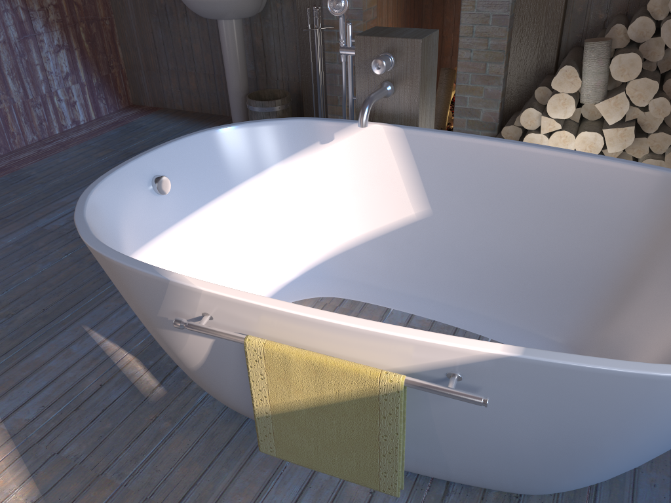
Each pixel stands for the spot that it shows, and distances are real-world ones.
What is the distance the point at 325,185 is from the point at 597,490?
4.63 ft

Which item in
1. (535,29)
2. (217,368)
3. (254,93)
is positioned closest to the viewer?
(217,368)

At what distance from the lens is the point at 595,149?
2927mm

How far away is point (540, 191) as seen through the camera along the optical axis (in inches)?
77.4

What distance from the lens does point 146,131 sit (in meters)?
4.26

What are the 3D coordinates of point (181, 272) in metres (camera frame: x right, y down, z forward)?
(-0.55, 0.08, 2.08)

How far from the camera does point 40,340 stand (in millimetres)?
2201

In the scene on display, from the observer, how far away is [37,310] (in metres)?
2.37

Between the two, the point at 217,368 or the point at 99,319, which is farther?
the point at 99,319

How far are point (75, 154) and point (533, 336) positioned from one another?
320cm

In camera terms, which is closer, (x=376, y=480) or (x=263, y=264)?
(x=376, y=480)

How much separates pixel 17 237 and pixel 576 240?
2.60 meters

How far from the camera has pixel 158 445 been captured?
1751 mm

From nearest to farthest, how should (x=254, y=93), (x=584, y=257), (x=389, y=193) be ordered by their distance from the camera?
(x=584, y=257)
(x=389, y=193)
(x=254, y=93)

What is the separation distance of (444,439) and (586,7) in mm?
2682

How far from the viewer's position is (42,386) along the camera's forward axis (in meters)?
1.99

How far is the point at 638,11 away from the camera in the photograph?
9.25 ft

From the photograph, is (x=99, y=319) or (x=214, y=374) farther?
(x=99, y=319)

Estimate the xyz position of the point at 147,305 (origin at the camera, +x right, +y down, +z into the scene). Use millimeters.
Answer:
(-484, 139, 1493)

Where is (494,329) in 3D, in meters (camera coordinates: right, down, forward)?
(0.58, 0.28, 2.12)

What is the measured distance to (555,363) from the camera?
1.05 m

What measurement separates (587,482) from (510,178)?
1022mm

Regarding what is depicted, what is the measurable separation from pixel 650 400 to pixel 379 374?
1.64 ft
